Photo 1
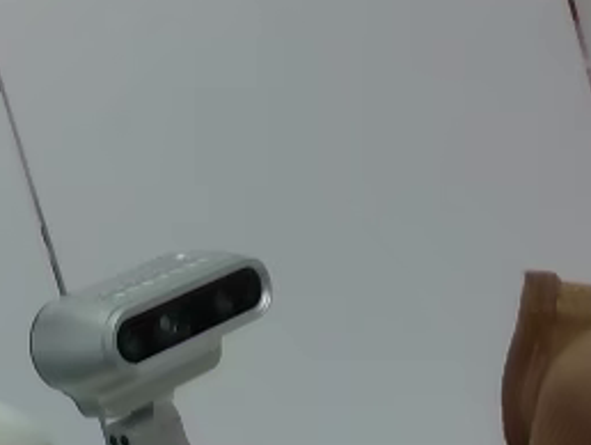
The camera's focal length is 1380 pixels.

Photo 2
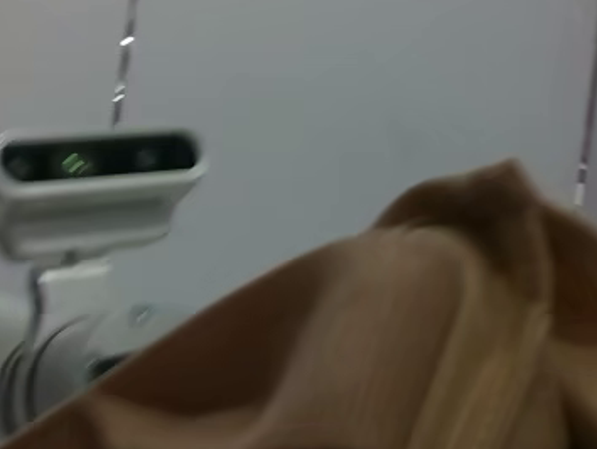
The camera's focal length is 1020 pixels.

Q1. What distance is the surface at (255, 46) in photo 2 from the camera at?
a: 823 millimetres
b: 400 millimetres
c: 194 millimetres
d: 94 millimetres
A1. a

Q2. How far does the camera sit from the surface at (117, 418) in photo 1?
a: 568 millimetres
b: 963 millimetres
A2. a

